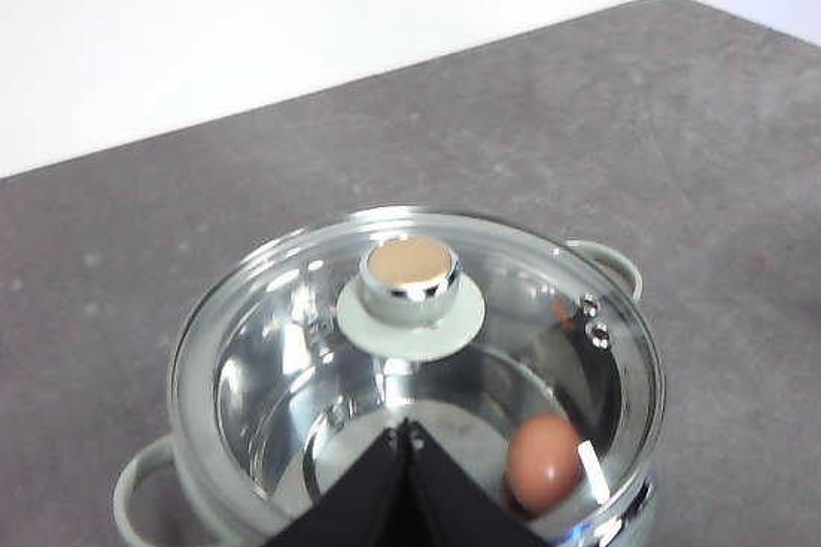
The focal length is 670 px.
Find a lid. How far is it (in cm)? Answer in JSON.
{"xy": [282, 389], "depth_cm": 41.2}
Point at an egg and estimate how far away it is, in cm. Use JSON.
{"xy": [544, 467], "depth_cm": 34.1}
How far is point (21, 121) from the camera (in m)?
0.70
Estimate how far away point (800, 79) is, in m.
0.84
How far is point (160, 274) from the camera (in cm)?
60.1
